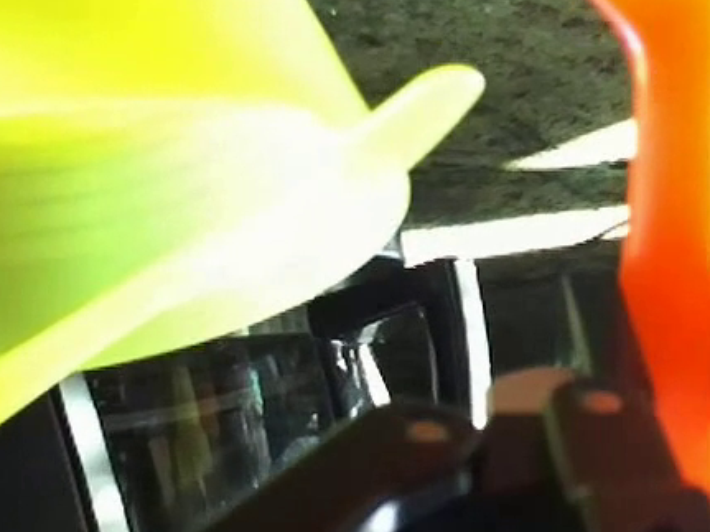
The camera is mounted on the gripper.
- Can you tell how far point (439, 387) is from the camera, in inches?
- Approximately 21in.
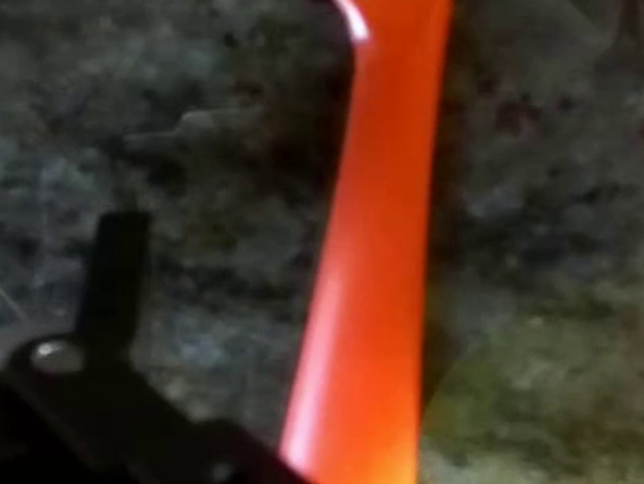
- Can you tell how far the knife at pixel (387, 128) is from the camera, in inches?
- Approximately 7in.
